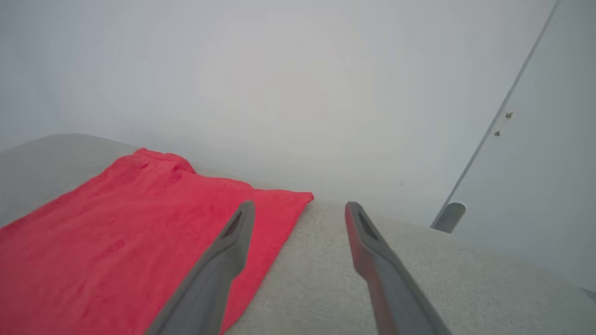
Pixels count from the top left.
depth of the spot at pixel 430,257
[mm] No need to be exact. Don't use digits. three hundred two millimetres
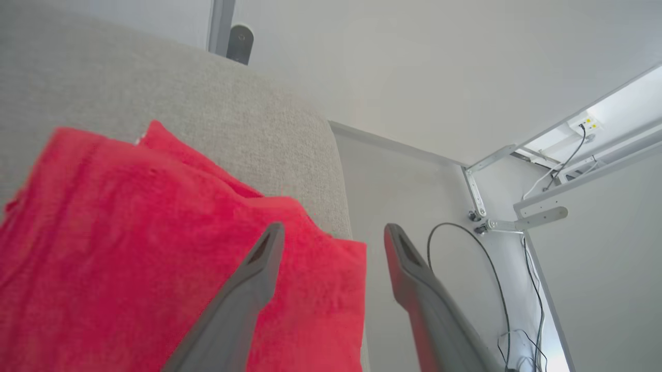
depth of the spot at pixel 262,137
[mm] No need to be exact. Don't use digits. two hundred seventy-five millimetres
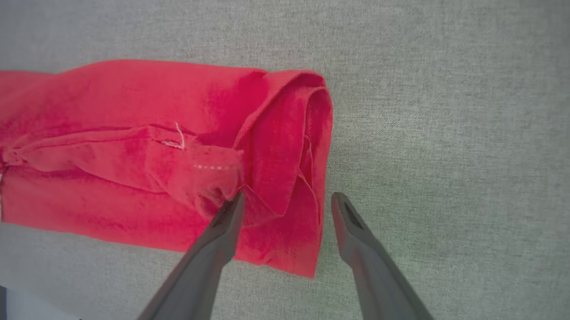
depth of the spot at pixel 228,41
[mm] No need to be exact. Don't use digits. one hundred forty-four millimetres
